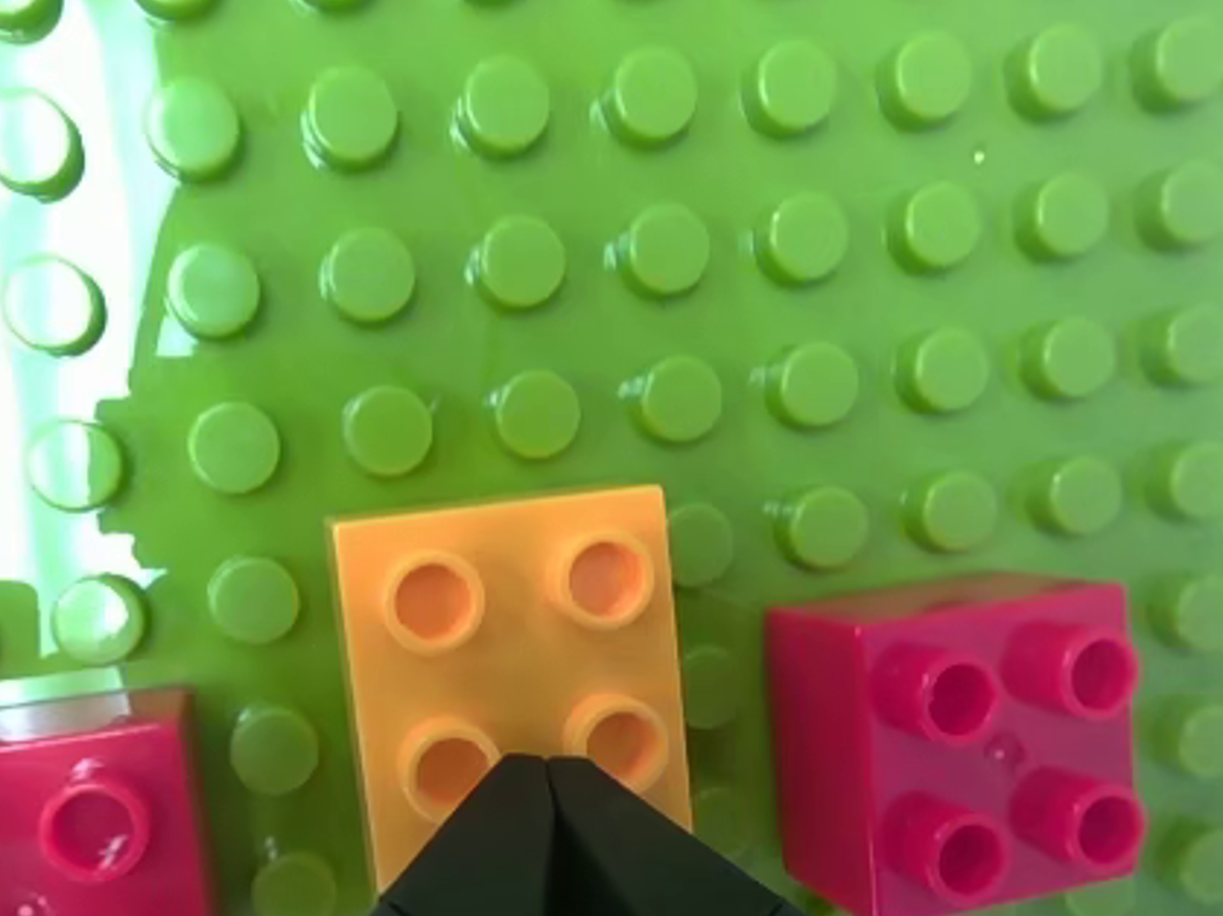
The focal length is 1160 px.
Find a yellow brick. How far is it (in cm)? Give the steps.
Pixel: (506, 666)
Edges: (353, 703), (675, 666)
Size in the image = sqrt((675 - 353)^2 + (703 - 666)^2) = 324 px
Real size ≈ 3.2 cm
Distance from the camera = focal length * real size / size in the image = 1160 * 3.2 / 324 = 11.5 cm
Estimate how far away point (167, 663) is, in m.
0.125
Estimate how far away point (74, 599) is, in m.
0.121
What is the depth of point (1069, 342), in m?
0.132
